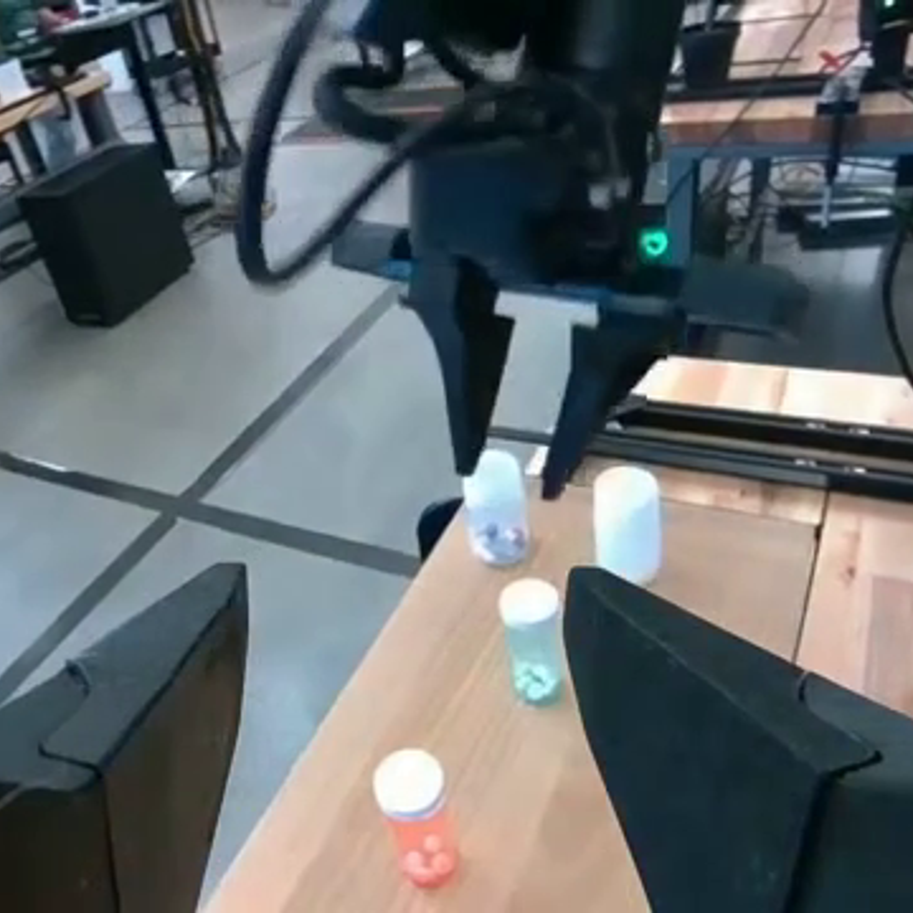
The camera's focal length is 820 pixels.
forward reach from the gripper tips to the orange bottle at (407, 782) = 0.153 metres.
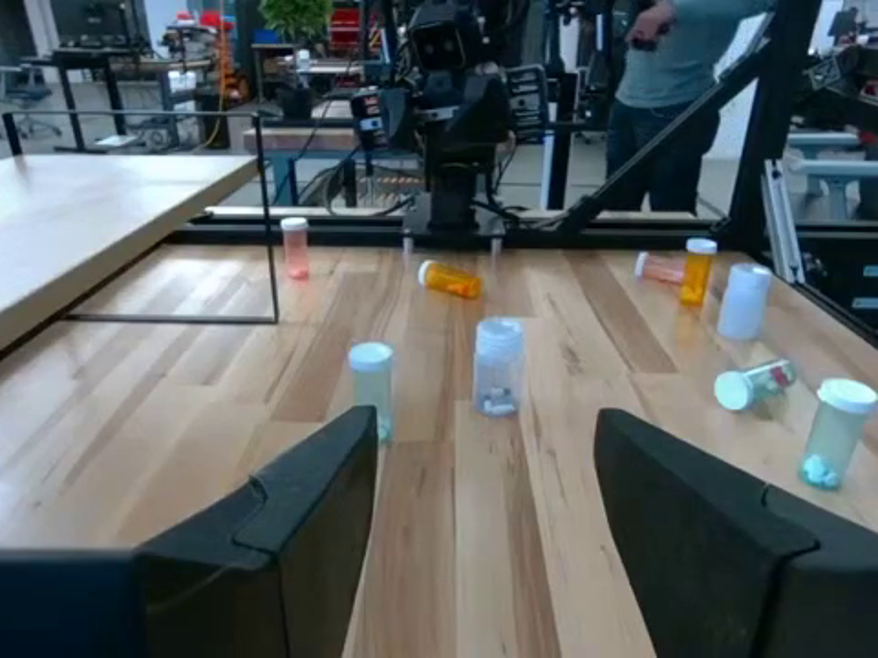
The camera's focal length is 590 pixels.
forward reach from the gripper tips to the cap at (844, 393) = 0.201 metres.
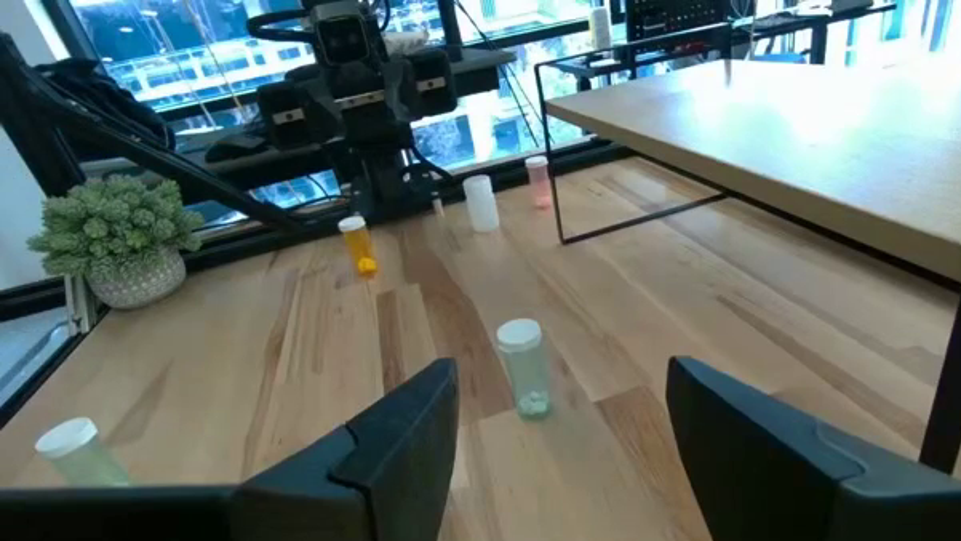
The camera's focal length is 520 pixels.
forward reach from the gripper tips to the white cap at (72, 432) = 0.151 metres.
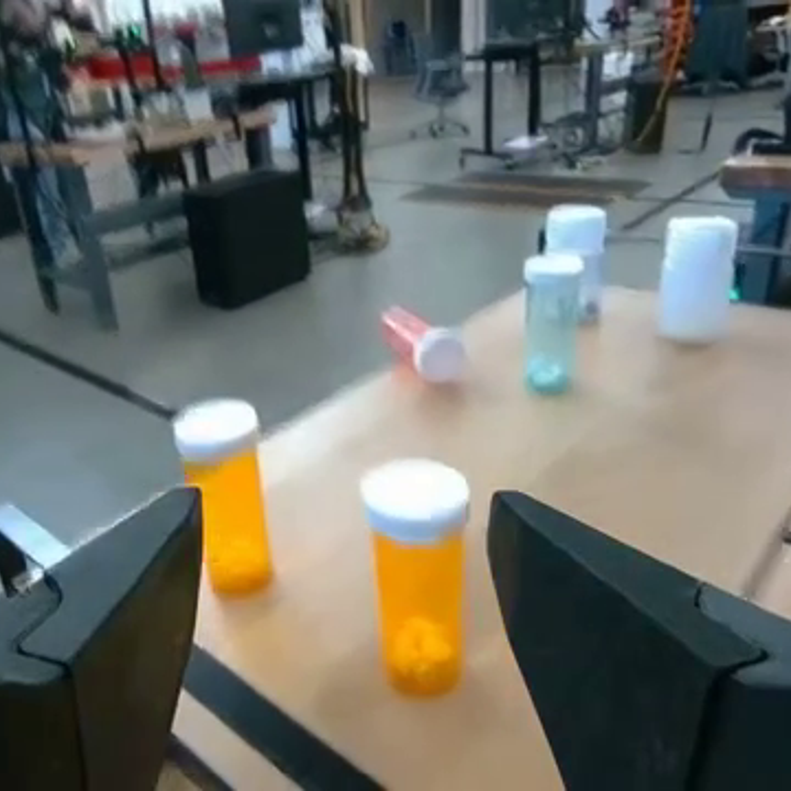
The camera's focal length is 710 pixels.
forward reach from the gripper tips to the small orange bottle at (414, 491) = 0.062 metres.
